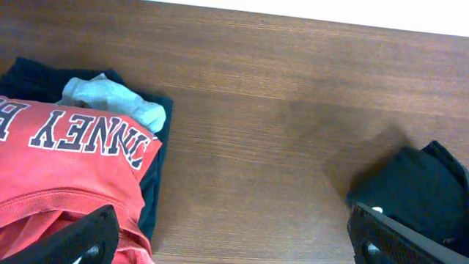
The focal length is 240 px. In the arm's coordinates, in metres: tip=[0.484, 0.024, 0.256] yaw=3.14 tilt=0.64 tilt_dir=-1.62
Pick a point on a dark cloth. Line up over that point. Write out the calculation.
Dark cloth: at (33, 81)
Where the gripper would land: (228, 188)
Gap right in the picture ≈ -0.284 m
Gap up in the picture ≈ 0.149 m
Picture right, in the arm's axes = (cos(yaw), sin(yaw)) = (cos(3.14), sin(3.14)) = (-1.000, 0.002)
Picture up, in the arm's axes = (-sin(yaw), cos(yaw)) = (-0.002, -1.000)
Move = gap right * picture right + gap up * picture up = -0.284 * (-1.000, 0.002) + 0.149 * (-0.002, -1.000) = (0.284, -0.150) m
Goal = tip + move = (0.484, 0.024) + (0.284, -0.150) = (0.768, -0.126) m
Distance to move = sqrt(0.284^2 + (-0.150)^2) = 0.321 m
Lined up already (within 0.02 m)? 0.321 >= 0.02, so no
